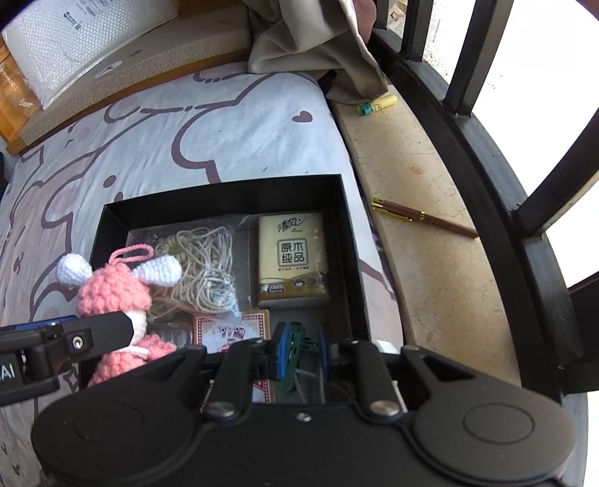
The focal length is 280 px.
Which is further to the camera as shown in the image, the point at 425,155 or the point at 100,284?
the point at 425,155

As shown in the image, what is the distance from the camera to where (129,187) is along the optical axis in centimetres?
27.9

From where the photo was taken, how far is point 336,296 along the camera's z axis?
20.9 cm

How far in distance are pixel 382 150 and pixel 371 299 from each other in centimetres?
22.8

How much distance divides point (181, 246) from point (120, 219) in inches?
2.69

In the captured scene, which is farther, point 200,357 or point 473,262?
point 473,262

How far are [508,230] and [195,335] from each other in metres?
0.265

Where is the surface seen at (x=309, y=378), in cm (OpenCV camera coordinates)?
(0.3, 8.4, 18.5)

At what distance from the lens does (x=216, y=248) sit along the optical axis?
20.7cm

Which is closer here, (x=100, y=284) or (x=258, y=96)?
(x=100, y=284)

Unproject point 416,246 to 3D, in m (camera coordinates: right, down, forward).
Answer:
(0.126, -0.015, 0.301)

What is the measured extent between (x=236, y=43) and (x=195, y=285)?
405mm

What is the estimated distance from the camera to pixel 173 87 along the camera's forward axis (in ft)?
1.208

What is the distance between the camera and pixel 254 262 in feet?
0.700

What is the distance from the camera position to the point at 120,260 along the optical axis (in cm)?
17.0

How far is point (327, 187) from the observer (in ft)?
0.665

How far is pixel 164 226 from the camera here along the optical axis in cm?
22.3

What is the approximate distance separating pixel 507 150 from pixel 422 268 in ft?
0.528

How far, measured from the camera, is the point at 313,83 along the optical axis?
36.7cm

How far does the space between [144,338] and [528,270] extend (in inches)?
11.76

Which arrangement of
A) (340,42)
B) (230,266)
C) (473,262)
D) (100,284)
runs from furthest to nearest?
(340,42) → (473,262) → (230,266) → (100,284)

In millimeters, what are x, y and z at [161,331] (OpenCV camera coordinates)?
(-119, 60, 204)

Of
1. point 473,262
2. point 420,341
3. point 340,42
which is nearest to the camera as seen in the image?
point 420,341
